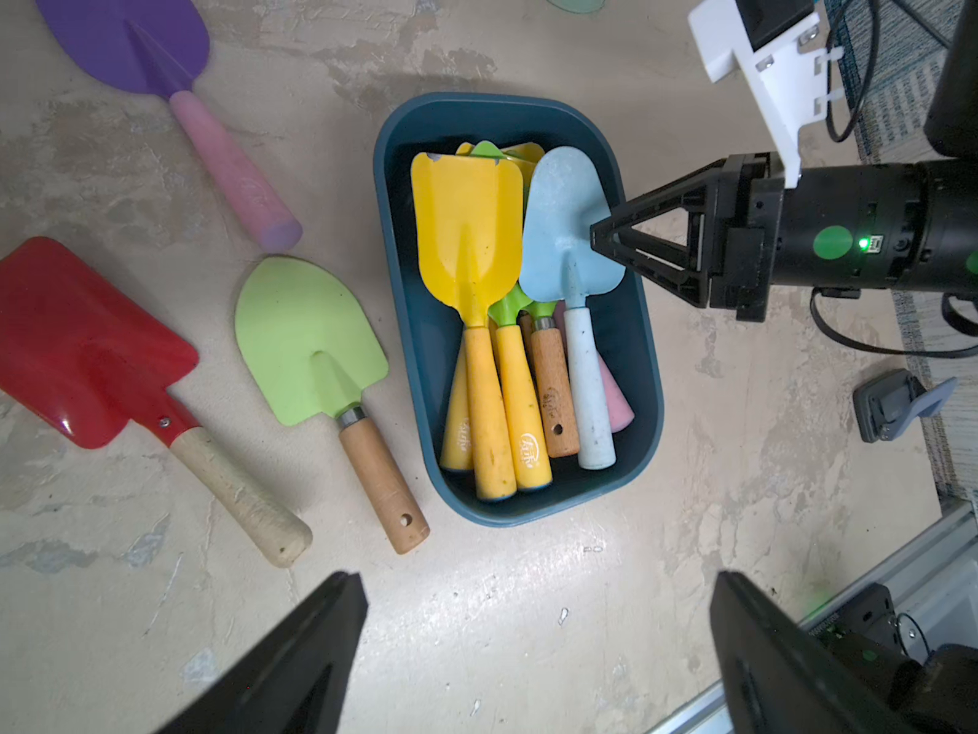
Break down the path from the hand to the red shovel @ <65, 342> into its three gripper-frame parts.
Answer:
Looks like 9.5in left, 0.0in up and 5.1in forward.
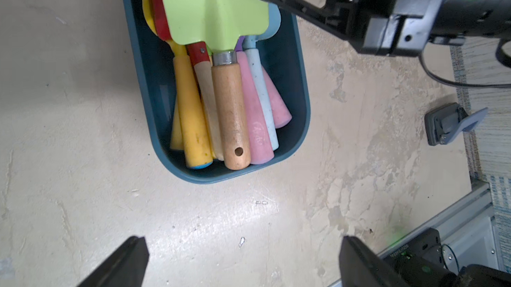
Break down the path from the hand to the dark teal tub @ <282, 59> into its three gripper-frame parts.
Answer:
Looks like 1.7in right, 0.8in up and 8.2in forward.
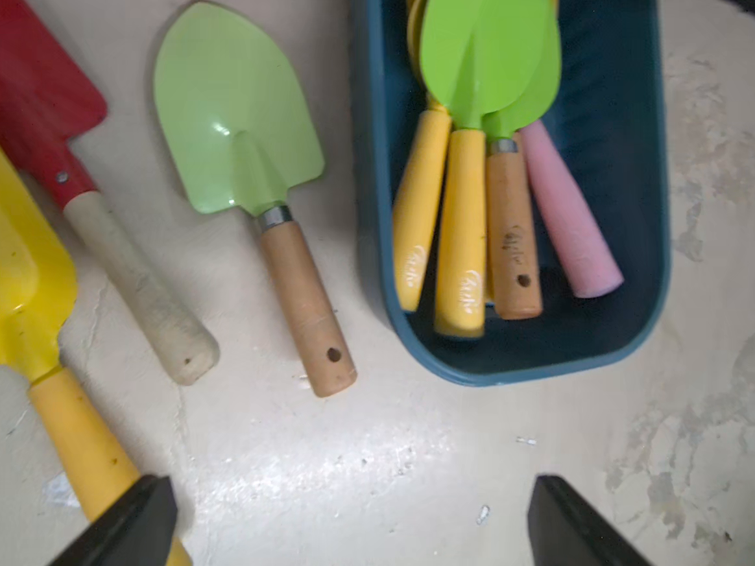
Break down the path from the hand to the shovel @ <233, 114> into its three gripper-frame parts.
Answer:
Looks like 2.4in left, 1.8in up and 6.4in forward.
